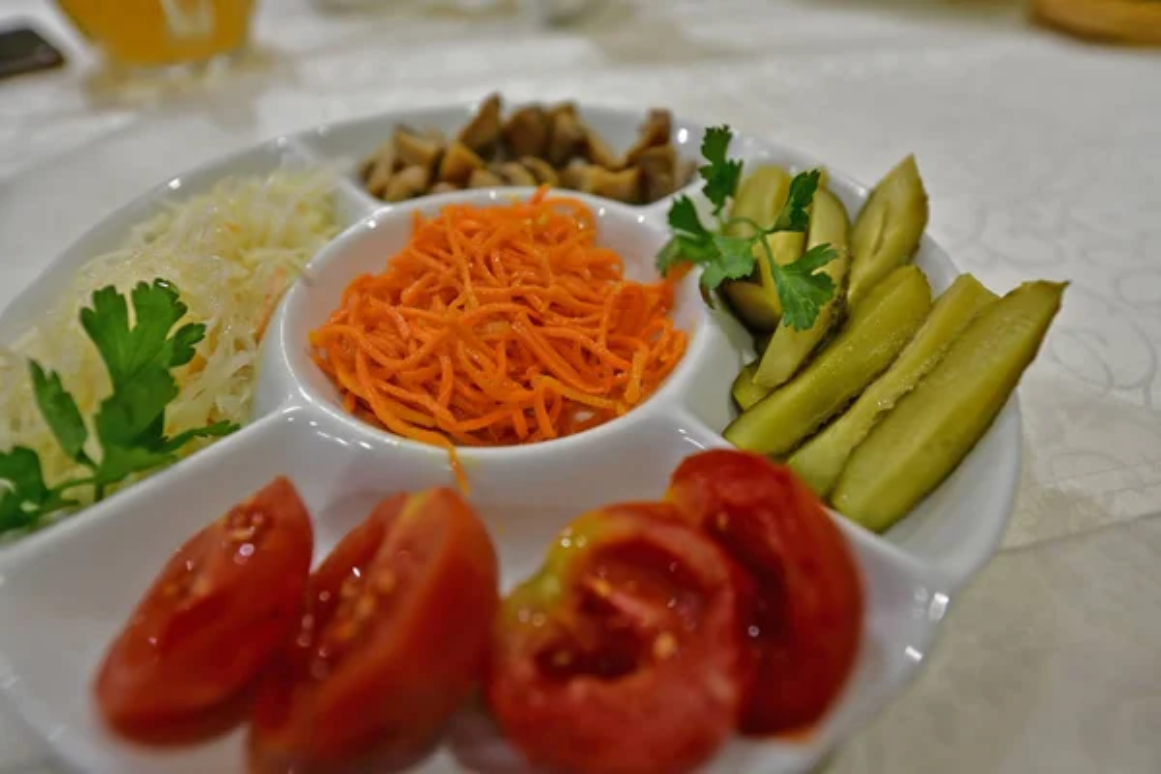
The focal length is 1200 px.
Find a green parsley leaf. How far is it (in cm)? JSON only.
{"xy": [140, 378], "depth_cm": 29.6}
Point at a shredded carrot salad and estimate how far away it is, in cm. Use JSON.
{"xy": [500, 329], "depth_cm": 34.8}
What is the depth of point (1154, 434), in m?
0.361
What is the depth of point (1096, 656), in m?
0.300
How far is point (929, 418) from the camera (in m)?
0.300
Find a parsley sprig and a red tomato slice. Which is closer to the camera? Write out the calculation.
Parsley sprig: pixel (742, 248), depth: about 36.2 cm
Red tomato slice: pixel (782, 577), depth: about 25.4 cm
Depths: 25.4 < 36.2
Closer: red tomato slice
